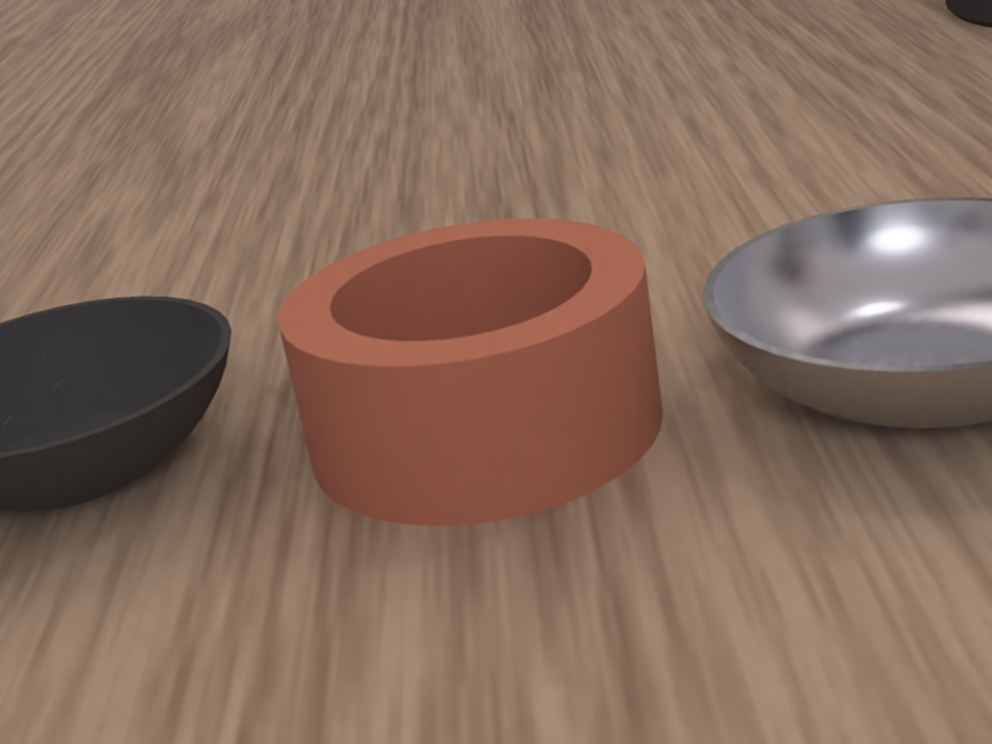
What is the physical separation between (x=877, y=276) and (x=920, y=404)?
0.105 metres

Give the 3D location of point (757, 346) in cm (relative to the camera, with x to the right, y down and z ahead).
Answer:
(6.9, -0.7, 38.9)

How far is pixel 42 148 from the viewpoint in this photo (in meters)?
0.849

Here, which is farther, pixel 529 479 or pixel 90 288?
pixel 90 288

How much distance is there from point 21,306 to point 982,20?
0.502 meters

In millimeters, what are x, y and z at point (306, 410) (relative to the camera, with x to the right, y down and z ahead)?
(-53, 11, 411)

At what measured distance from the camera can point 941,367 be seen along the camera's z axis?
36.2 cm

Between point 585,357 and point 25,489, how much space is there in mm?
160

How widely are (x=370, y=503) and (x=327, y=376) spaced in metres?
0.038

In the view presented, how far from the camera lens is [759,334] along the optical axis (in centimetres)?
44.2

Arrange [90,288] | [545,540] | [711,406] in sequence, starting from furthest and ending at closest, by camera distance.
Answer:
1. [90,288]
2. [711,406]
3. [545,540]

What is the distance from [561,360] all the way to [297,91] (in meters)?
0.542

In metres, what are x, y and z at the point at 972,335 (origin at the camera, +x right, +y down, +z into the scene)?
(0.143, -0.011, 0.441)

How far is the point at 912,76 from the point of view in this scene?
0.712 meters

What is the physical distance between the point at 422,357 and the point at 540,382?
3.1 cm

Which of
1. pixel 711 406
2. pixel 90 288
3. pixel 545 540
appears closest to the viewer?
pixel 545 540

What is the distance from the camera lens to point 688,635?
1.101ft

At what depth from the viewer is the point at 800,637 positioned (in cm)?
32.8

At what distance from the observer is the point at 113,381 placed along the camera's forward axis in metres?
0.493

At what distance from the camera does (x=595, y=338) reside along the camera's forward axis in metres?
0.387

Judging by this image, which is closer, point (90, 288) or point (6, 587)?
point (6, 587)

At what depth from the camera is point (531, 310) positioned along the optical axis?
1.515ft
